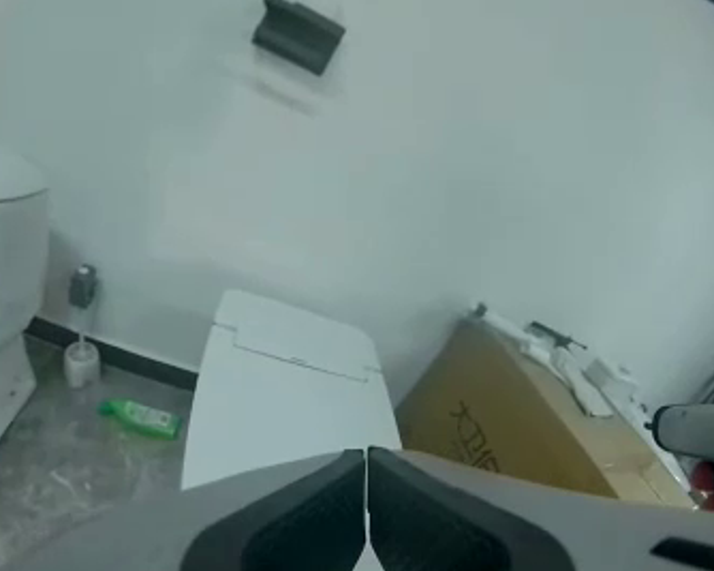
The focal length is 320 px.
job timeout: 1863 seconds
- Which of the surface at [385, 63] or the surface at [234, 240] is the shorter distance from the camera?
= surface at [385, 63]
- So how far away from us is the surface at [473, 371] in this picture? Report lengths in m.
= 0.946
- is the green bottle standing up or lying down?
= lying down
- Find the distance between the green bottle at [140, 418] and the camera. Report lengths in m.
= 0.790
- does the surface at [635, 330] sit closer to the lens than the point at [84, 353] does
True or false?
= False
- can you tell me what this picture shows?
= it's a tilted view of a bathroom with white walls, a modern white toilet, a cardboard box beside it and a green bottle on the grey floor, with dark gripper fingers at the bottom.
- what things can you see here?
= a white toilet with its lid down, part of another white fixture, a green bottle, a white brush holder, a cardboard box with some items on it, and a dark holder on the wall.
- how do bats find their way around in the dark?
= most bats use echolocation, making high-pitched calls and listening for the echoes.
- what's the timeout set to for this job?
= 1863 seconds
